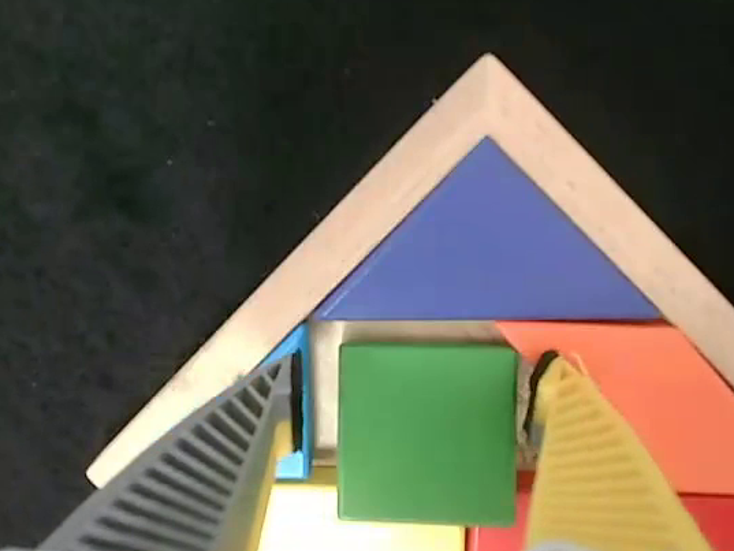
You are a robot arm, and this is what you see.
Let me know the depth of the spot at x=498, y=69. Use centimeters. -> Around 11.4 centimetres.
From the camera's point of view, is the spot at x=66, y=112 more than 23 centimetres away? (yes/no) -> No.
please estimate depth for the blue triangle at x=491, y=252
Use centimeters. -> It's about 12.3 centimetres away.
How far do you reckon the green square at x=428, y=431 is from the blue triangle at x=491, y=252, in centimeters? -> approx 3.9 centimetres
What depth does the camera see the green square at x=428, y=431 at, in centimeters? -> Its depth is about 12.9 centimetres.
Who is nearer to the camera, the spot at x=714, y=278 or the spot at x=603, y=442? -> The spot at x=603, y=442 is the nearer one.
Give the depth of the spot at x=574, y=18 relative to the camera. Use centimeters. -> I'd say 11.4 centimetres.
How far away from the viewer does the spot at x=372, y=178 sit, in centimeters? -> I'd estimate 12.1 centimetres.
